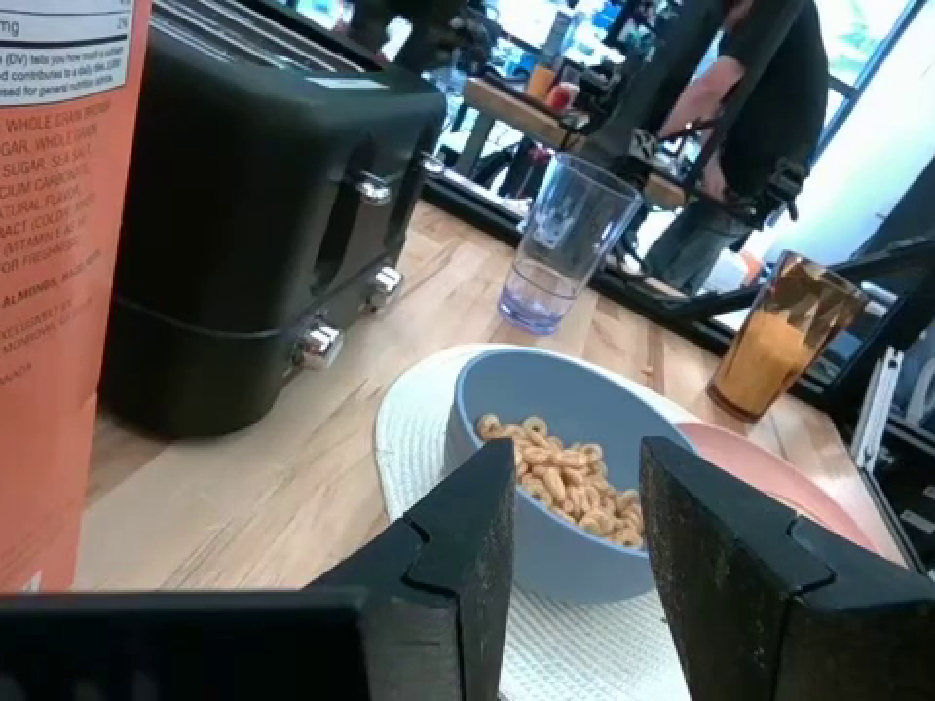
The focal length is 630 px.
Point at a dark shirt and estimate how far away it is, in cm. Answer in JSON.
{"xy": [776, 129], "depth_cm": 208.5}
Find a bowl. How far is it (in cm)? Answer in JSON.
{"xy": [521, 382], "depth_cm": 37.0}
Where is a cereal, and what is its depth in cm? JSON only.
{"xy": [560, 474], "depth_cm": 32.8}
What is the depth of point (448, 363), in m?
0.467
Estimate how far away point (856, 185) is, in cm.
476.8
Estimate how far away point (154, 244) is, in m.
0.250
